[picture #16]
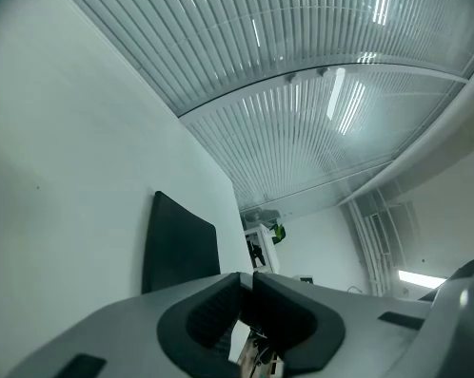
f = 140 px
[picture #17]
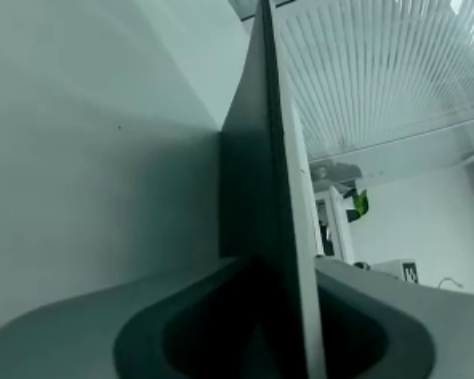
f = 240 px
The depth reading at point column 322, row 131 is 1.17 m.
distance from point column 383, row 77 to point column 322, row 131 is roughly 0.48 m
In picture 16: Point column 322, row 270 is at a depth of 3.20 m.
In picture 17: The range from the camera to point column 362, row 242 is 3.73 m.
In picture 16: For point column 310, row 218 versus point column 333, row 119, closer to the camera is point column 333, row 119.
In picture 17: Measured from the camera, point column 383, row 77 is 0.71 m away.
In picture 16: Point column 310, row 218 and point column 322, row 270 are 1.55 m apart.
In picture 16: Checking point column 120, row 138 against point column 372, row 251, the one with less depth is point column 120, row 138.
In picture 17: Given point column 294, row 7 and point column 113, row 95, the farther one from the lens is point column 294, row 7.
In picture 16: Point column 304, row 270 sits 3.35 m from the camera.
